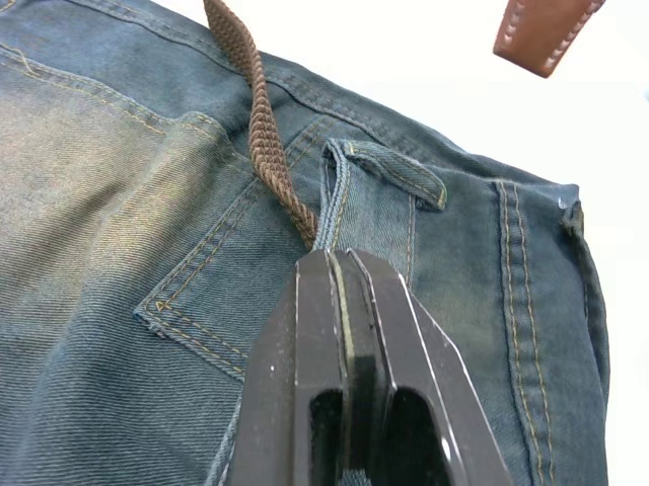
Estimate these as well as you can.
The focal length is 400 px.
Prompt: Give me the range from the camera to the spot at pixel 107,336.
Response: The depth is 11.0 cm.

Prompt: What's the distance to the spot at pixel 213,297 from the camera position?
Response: The camera is 12.7 cm from the spot at pixel 213,297.

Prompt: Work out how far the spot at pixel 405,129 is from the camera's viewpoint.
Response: The camera is 19.8 cm from the spot at pixel 405,129.

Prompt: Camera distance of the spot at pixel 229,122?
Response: Close to 17.5 cm.

